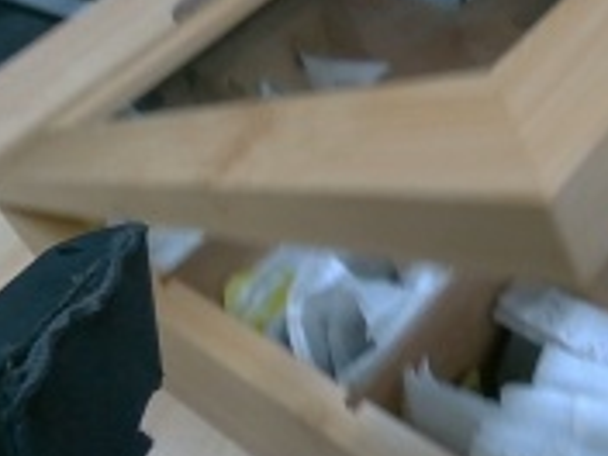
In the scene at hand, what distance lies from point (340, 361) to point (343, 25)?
0.161 meters

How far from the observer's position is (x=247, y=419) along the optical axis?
8.36 inches

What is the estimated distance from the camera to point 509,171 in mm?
106

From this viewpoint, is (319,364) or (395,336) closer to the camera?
(395,336)

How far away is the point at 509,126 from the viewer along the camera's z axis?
0.113 metres

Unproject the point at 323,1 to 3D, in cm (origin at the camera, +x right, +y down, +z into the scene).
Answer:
(0.9, -9.1, 30.9)

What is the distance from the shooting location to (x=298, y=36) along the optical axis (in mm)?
310

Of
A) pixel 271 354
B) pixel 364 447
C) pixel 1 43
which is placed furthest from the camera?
pixel 1 43

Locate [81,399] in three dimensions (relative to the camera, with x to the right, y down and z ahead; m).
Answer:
(-0.022, 0.017, 0.077)

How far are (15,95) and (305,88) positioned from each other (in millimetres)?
214

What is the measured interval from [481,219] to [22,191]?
165 millimetres

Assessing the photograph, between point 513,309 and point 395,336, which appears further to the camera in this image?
point 513,309

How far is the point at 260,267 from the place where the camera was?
23.1 cm

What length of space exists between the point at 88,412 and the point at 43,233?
17.9cm

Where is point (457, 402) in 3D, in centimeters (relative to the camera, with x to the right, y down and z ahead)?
(3.5, 3.9, 16.4)

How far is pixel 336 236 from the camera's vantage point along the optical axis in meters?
0.136

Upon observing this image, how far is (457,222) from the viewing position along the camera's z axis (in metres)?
0.112

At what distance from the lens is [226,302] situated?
8.90 inches

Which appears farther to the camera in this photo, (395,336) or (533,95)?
(395,336)

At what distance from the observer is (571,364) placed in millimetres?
181

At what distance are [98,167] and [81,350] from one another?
0.127m

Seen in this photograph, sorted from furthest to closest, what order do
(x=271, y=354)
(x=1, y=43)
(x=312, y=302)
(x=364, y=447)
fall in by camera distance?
(x=1, y=43), (x=312, y=302), (x=271, y=354), (x=364, y=447)

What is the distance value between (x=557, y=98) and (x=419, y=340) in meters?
0.083
